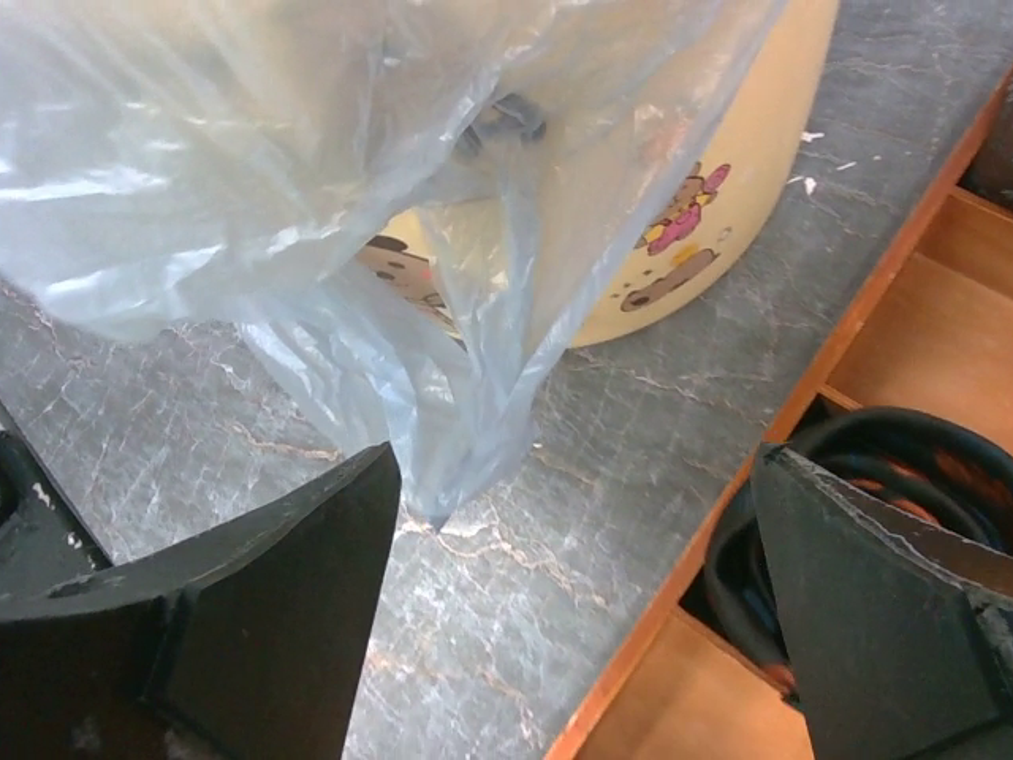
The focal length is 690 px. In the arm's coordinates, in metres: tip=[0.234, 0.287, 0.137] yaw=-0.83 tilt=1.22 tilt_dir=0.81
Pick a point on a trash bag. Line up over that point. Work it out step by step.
Trash bag: at (176, 146)
Spot straight below the gripper: (637, 525)
Error right in the picture: about -0.035 m
Error up in the picture: about 0.025 m
Picture right, in the arm's axes = (cos(yaw), sin(yaw)) = (cos(-0.83), sin(-0.83)) = (0.675, -0.738)
Picture up, in the arm's axes = (-sin(yaw), cos(yaw)) = (0.738, 0.675)
Move = error right * picture right + error up * picture up = -0.035 * (0.675, -0.738) + 0.025 * (0.738, 0.675) = (-0.005, 0.043) m
New position = tip + move = (0.234, 0.287) + (-0.005, 0.043) = (0.229, 0.330) m
Length of the move = sqrt((-0.005)^2 + 0.043^2) = 0.043 m
Lined up before the move (within 0.02 m)? 0.043 >= 0.02, so no
